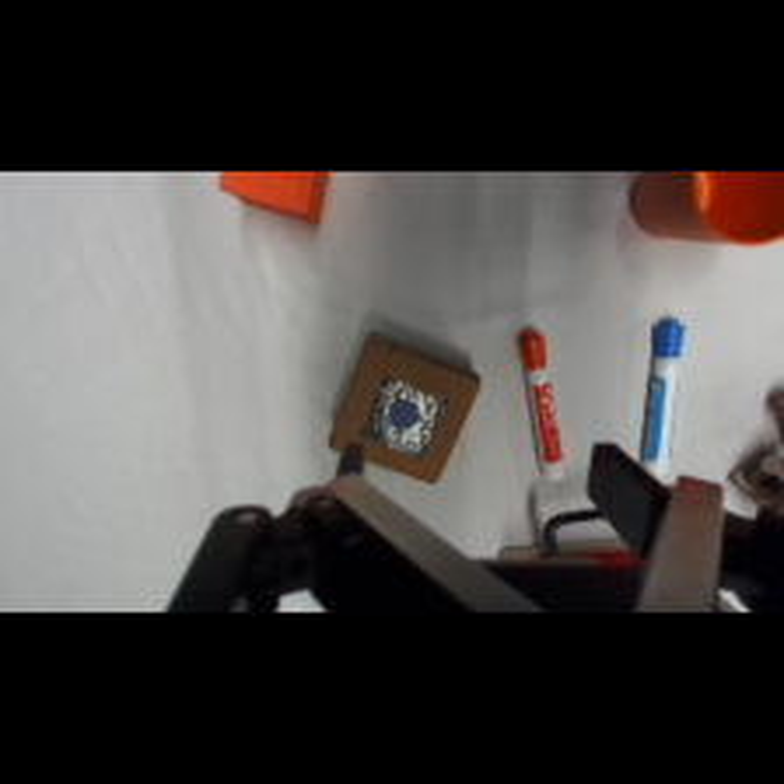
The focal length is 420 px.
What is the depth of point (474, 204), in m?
0.307
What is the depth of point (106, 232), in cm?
30.9
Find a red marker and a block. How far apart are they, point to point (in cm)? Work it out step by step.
Red marker: pixel (533, 344), depth ≈ 32.2 cm
Block: pixel (411, 411), depth ≈ 30.7 cm
Difference across the image ≈ 10.6 cm
Depth difference = 32.2 − 30.7 = 1.5 cm
Total distance = √(difference across the image² + depth difference²) = √(10.6² + 1.5²) = 10.7 cm
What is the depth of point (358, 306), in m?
0.324
